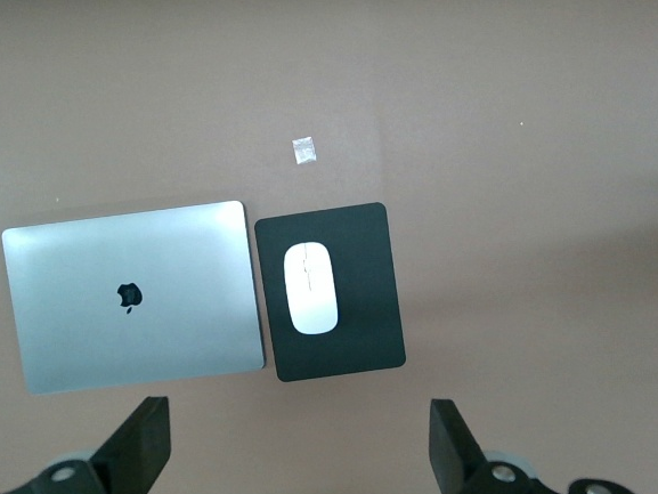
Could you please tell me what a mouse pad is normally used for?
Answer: It gives a computer mouse a smooth surface to move on.
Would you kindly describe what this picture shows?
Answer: A closed silver laptop lies beside a white mouse on a dark mouse pad, with a small pale scrap nearby on a plain beige-brown surface and two dark gripper fingers at the bottom edge.
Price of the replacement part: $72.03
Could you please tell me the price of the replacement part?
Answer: It is $72.03.
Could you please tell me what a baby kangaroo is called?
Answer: A baby kangaroo is called a joey.
At what distance from the camera does the small white scrap @ 303,152 appear? Answer in a sentence.
Answer: The camera sees the small white scrap @ 303,152 at a depth of 0.534 m.
how far away is the surface at 97,397 from the camera in this shot
Answer in a sentence.
Answer: The picture puts the surface at 97,397 at a depth of 0.561 m.
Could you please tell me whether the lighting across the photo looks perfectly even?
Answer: No, the lighting is a little uneven, with some darker, shadowed areas.
